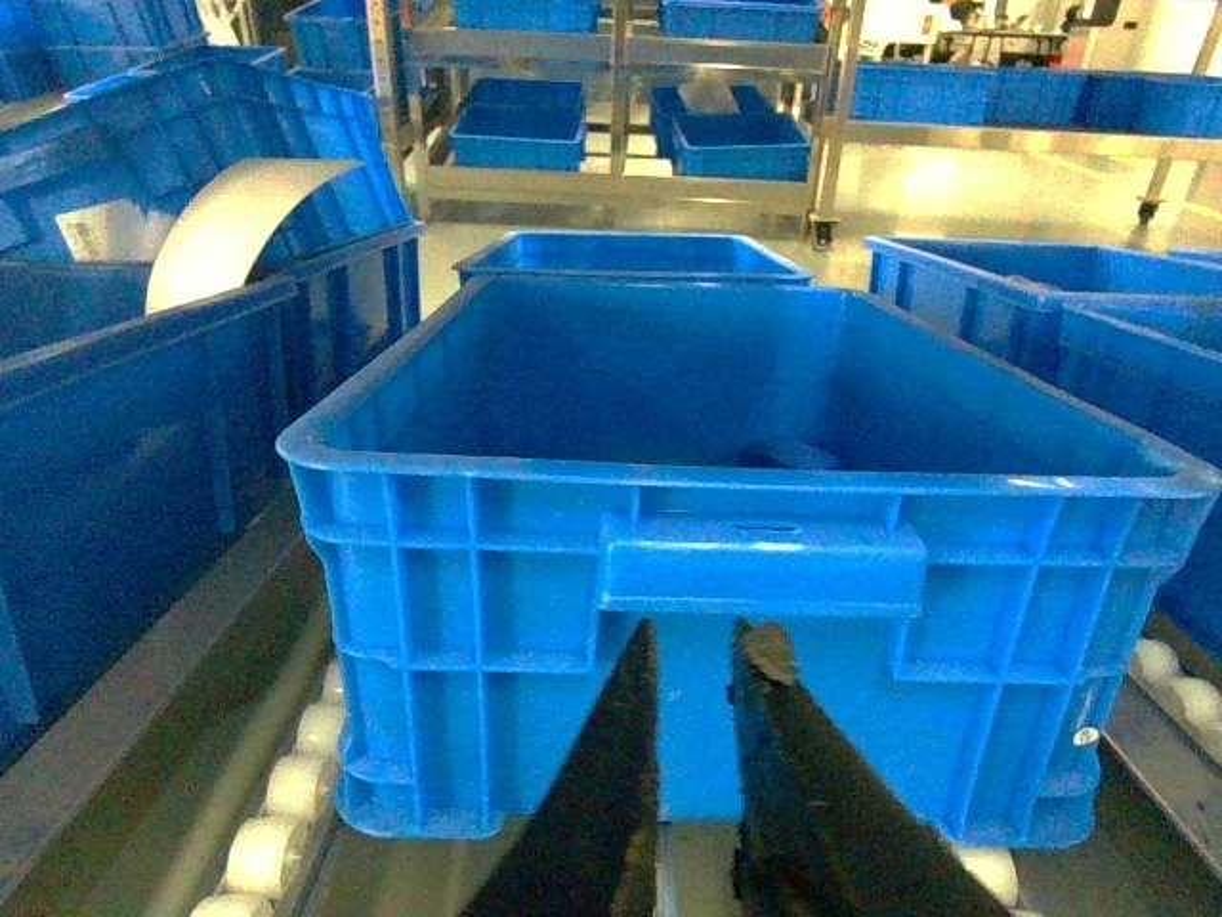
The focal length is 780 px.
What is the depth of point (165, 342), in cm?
42.7
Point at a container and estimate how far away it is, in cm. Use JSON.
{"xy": [527, 486], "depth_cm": 24.5}
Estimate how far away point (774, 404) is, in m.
0.660
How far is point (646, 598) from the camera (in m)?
0.246
